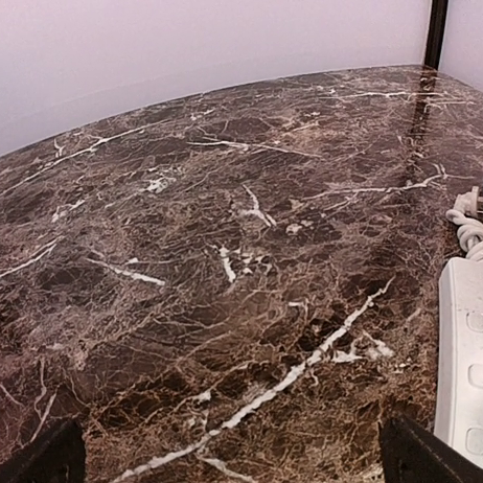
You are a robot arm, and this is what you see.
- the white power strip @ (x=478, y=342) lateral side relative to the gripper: right
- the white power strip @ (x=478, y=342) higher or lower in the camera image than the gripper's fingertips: higher
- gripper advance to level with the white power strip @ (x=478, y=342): 86 mm
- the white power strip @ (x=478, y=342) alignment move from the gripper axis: 158 mm right; 42 mm down
